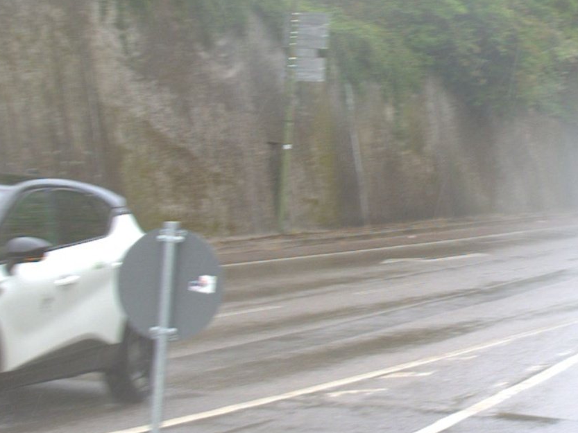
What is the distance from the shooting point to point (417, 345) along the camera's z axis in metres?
21.5

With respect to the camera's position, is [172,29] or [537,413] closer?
[537,413]

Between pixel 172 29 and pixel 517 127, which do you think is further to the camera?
pixel 517 127

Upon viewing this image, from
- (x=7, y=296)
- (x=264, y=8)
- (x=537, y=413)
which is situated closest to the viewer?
(x=7, y=296)

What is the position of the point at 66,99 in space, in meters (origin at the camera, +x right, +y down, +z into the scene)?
(-3.02, -1.58, 32.41)

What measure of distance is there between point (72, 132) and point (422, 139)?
16576 millimetres

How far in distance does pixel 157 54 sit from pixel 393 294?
27.8 feet

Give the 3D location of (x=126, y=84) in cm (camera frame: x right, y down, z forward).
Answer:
(-234, -189, 3442)

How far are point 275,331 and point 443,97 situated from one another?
27845 millimetres

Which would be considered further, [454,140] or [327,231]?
[454,140]

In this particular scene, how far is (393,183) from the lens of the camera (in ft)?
150

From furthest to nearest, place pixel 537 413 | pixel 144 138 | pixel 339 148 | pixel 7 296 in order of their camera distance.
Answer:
pixel 339 148 → pixel 144 138 → pixel 537 413 → pixel 7 296

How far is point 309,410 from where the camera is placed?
16.0m

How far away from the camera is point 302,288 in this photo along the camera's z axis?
2865 centimetres

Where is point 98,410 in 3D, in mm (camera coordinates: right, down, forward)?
(-1254, 1267, 15642)

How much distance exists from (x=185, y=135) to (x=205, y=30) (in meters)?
2.31

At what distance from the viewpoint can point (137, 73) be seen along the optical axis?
115 ft

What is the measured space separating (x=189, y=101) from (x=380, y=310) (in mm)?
11326

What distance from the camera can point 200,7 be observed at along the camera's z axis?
37.7 metres

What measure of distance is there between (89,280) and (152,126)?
19700mm

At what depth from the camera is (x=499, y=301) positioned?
2848 cm

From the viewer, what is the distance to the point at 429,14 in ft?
168

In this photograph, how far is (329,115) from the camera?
4291 centimetres
